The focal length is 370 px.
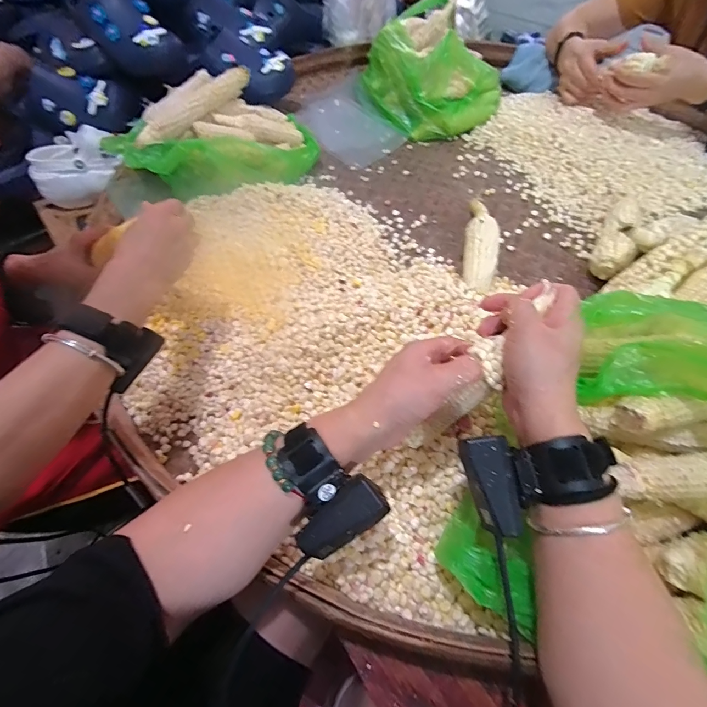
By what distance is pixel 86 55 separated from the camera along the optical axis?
2.483ft

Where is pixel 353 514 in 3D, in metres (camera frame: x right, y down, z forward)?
(0.000, 0.117, 0.273)

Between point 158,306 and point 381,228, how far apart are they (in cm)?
36.4

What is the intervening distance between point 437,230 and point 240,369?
0.39 m

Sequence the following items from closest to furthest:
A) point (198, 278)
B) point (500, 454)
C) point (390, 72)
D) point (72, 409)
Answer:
point (500, 454) → point (72, 409) → point (198, 278) → point (390, 72)

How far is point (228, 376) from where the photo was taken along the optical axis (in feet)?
1.54

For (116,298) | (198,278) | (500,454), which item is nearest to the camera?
(500,454)

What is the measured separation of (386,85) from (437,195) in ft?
1.17

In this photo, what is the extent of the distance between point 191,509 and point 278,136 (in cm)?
70.3

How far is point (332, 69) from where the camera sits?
0.97m

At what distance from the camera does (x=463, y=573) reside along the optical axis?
29.4cm

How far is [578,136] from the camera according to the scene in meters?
0.70

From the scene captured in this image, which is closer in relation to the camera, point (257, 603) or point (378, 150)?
point (257, 603)

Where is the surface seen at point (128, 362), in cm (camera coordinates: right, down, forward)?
(-20.7, 0.8, 34.3)

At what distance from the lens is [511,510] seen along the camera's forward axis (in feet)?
0.87

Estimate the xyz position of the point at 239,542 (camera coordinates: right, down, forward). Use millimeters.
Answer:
(-85, 140, 278)

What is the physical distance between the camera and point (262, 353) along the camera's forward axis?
479 mm

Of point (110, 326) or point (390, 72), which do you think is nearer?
point (110, 326)

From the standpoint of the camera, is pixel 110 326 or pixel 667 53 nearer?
pixel 110 326

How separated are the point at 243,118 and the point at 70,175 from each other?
1.168 feet

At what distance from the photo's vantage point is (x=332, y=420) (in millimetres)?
299

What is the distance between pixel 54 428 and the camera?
0.973 feet
